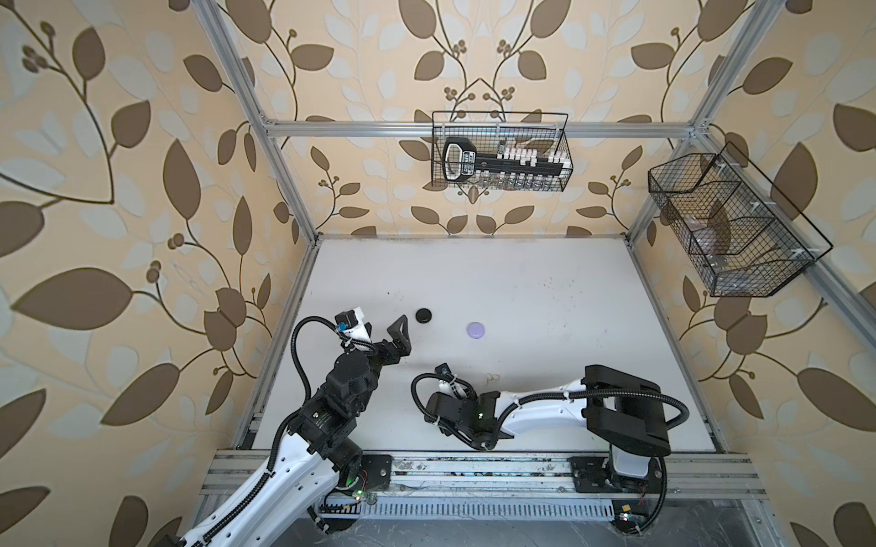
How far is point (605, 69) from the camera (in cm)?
83.3
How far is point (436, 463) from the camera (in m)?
0.771
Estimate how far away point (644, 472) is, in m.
0.592
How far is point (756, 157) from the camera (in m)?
0.759
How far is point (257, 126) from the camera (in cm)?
91.3
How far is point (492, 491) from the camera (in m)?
0.734
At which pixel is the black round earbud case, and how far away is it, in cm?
(423, 315), 101.0 cm
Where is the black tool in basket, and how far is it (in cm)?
(461, 162), 85.2 cm
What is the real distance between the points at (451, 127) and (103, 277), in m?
0.786
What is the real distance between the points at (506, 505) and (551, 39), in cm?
104.8
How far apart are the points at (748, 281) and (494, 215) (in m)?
0.720
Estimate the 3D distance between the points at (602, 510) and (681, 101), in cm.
101.2
